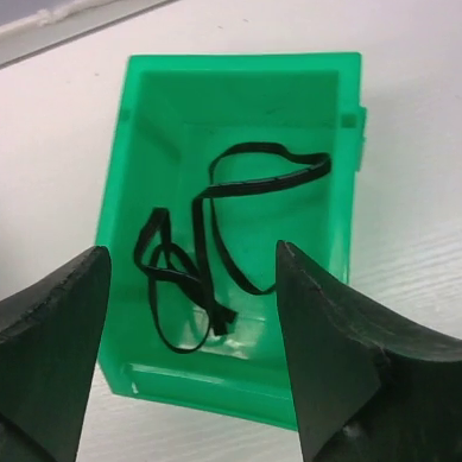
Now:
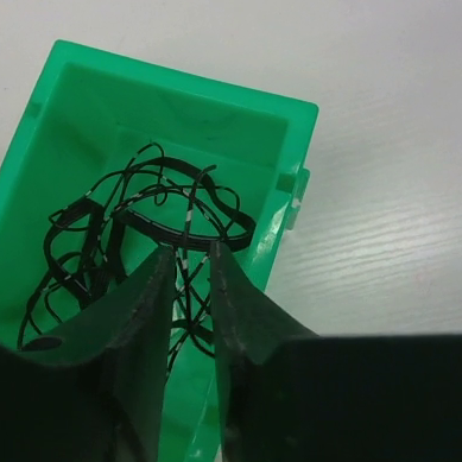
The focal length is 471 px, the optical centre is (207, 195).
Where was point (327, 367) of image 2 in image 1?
on the gripper
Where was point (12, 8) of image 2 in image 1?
[79, 210]
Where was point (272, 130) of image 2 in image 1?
moved
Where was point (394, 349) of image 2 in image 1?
on the gripper
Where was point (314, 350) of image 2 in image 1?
on the gripper
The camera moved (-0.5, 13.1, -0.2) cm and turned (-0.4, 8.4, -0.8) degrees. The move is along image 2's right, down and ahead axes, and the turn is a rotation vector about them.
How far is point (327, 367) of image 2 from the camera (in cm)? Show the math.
Same point in image 1: it moves with the camera, so can't triangulate
Depth: about 3.2 cm
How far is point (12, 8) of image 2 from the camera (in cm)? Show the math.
Same point in image 1: (79, 210)
Lens distortion: small
Without the rotation = (79, 210) rotated by (0.4, -8.4, 0.8) degrees = (1, 205)
Shift in y = 205 - 8 = 197 px
Pixels from centre = 205 - 195 = 10 px
Depth = (focal length * move down - pixels from centre * move ahead) / shift = (471 * 13.1 - 10 * (-0.2)) / 197 = (6170.1 - (-2)) / 197 = 6172.1 / 197 = 31.3 cm
